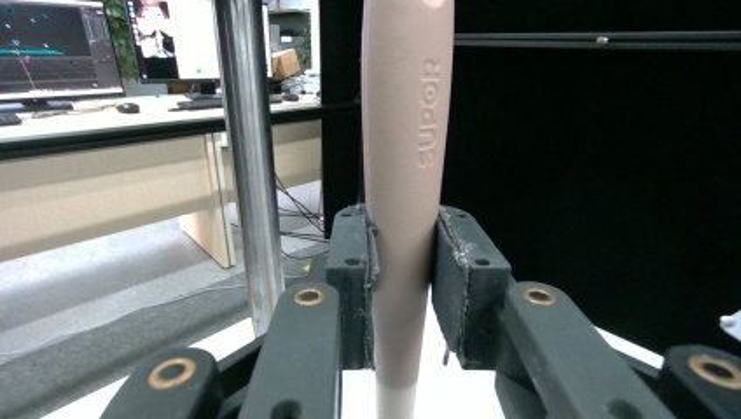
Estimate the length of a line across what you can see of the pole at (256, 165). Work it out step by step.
Real span ≈ 1.6 cm
Opposite edges: (235, 168), (273, 164)
Span in pixels = sqrt((273 - 235)^2 + (168 - 164)^2) = 38 px
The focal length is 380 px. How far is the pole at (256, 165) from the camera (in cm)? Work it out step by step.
Distance = focal length * real span / span in pixels = 380 * 1.6 / 38 = 16.0 cm
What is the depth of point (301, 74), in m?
2.145
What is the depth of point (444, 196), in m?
1.438
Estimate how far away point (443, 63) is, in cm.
8.0
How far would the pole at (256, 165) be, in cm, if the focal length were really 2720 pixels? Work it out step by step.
Distance = focal length * real span / span in pixels = 2720 * 1.6 / 38 = 114.5 cm
